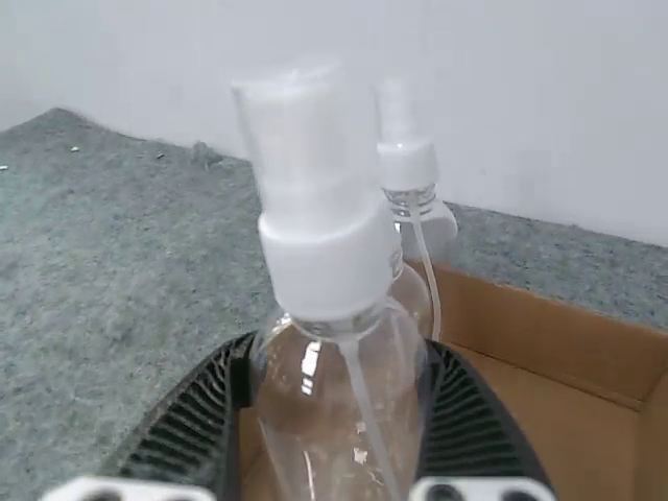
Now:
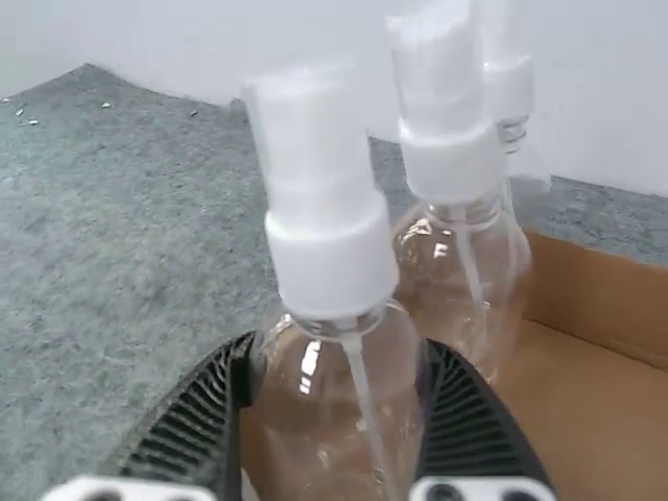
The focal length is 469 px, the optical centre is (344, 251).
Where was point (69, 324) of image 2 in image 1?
[41, 367]
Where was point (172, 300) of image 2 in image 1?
[138, 340]
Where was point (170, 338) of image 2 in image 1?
[136, 378]
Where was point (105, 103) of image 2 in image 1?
[74, 147]
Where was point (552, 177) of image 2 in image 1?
[488, 212]
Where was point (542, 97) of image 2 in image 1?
[474, 142]
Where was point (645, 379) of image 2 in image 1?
[556, 397]
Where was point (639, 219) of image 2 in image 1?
[561, 250]
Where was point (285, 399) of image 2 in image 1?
moved
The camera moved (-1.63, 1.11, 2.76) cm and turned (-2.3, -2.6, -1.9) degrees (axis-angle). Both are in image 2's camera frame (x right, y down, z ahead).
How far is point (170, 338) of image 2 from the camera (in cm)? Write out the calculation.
Same point in image 1: (136, 378)
Lens distortion: small
Corrected for the turn = (136, 378) rotated by (2.3, 2.6, 1.9) degrees = (159, 349)
Parallax in x = 159 − 170 = -11 px
Pixels from centre = 159 − 344 = -185 px
Depth = (focal length × move right − pixels from centre × move ahead) / parallax = (469 × (-1.63) − (-185) × 2.76) / (-11) = (-764.47 − (-510.6)) / (-11) = -253.87 / (-11) = 23.1 cm
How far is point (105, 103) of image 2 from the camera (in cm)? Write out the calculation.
Same point in image 1: (74, 147)
Lens distortion: small
Corrected for the turn = (74, 147) rotated by (2.3, 2.6, 1.9) degrees = (103, 121)
Parallax in y = 121 − 103 = 18 px
Pixels from centre = 121 − 251 = -130 px
Depth = (focal length × move down − pixels from centre × move ahead) / parallax = (469 × 1.11 − (-130) × 2.76) / 18 = (520.59 − (-358.8)) / 18 = 879.39 / 18 = 48.9 cm
